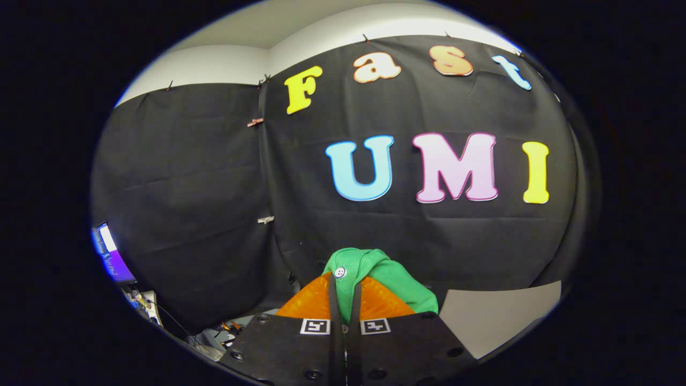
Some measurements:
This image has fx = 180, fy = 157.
What is the depth value of the black cloth wall at (203, 203)?
about 29.1 in
Which is closer to the camera if you compare the spot at pixel (456, 91) and the spot at pixel (355, 105)?
the spot at pixel (456, 91)
Of the spot at pixel (397, 170) and the spot at pixel (294, 210), is the latter farther from the camera? Return a boolean.
true
Estimate how far from the lens the spot at pixel (434, 274) is.
about 28.2 in
how far away is the spot at pixel (315, 252) from the camera in this shot
about 40.2 in
